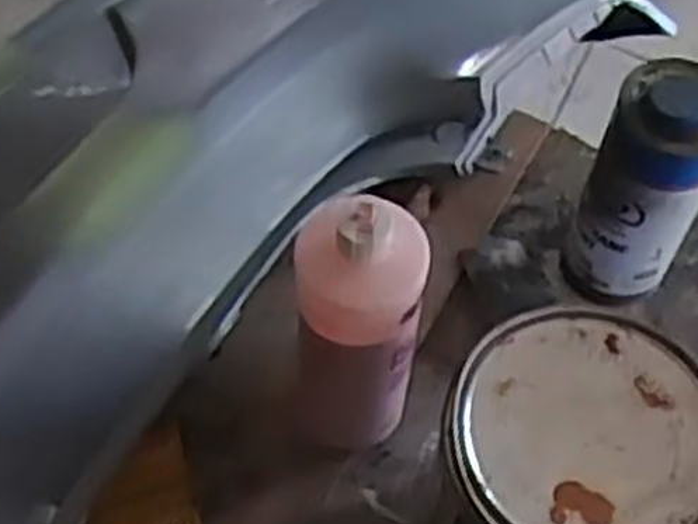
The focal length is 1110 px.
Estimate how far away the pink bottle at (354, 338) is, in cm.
72.6
